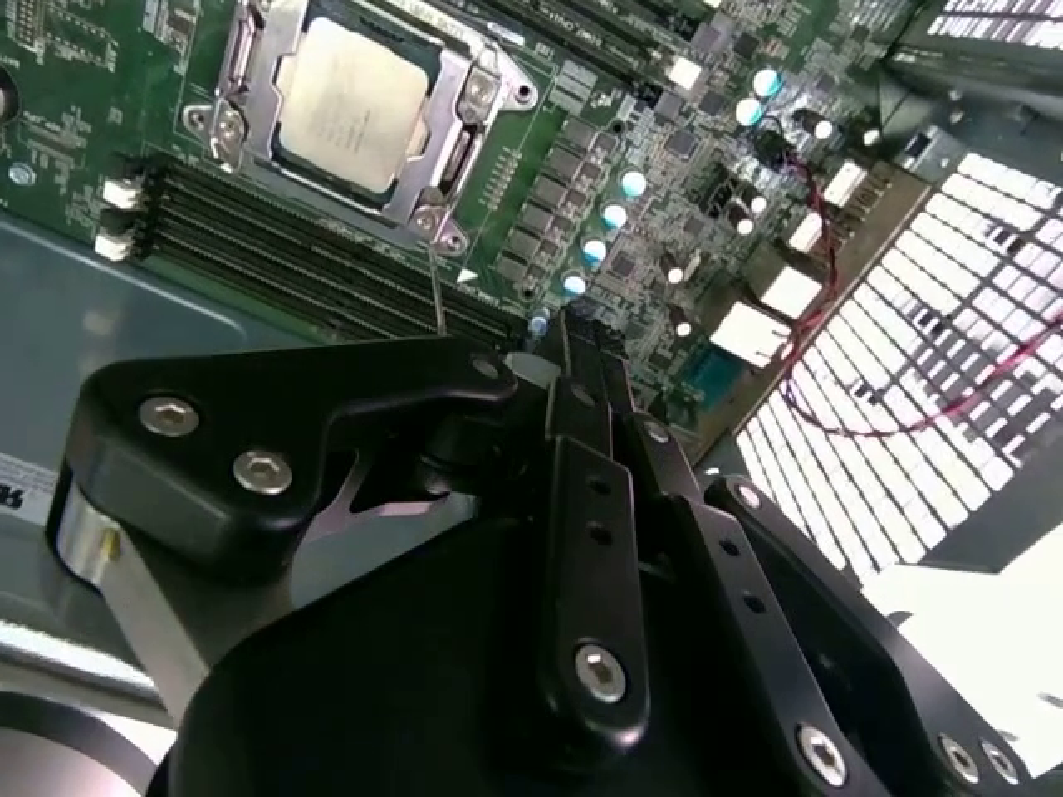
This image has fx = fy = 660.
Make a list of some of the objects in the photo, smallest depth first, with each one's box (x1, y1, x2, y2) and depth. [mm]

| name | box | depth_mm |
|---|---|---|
| green motherboard | [0, 0, 907, 442] | 222 |
| black RAM slot | [161, 164, 523, 339] | 229 |

